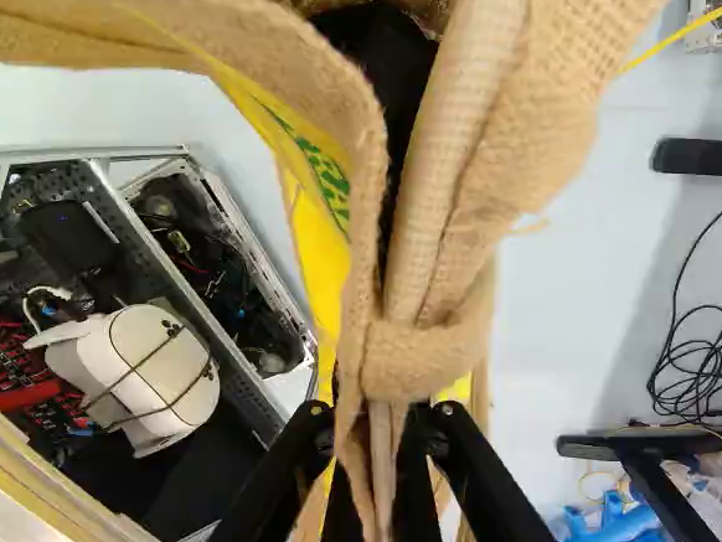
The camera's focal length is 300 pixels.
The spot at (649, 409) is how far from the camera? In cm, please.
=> 83.8cm.
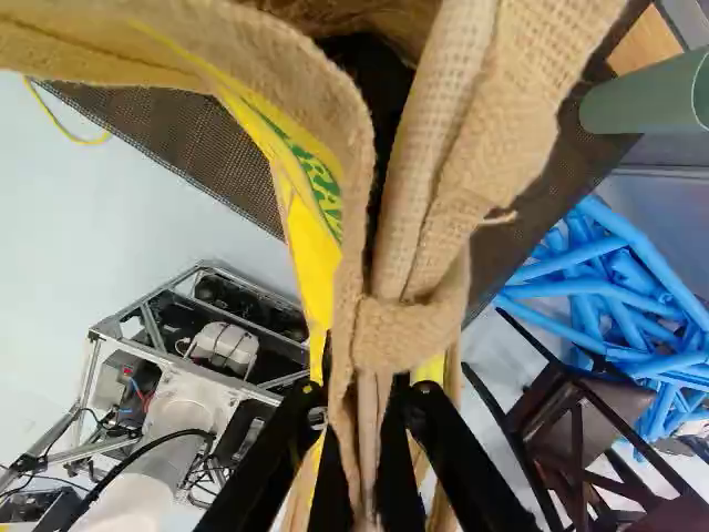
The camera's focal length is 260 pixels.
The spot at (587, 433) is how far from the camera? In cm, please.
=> 94.3cm.
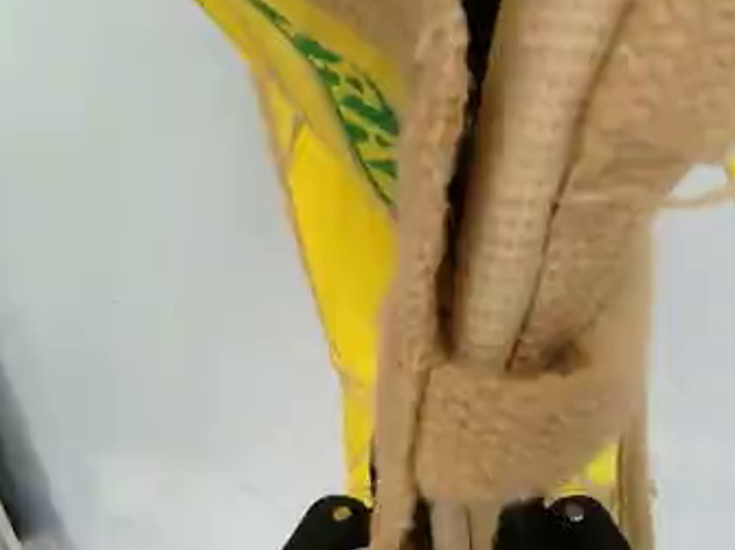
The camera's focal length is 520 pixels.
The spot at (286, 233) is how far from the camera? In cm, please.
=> 43.6cm.
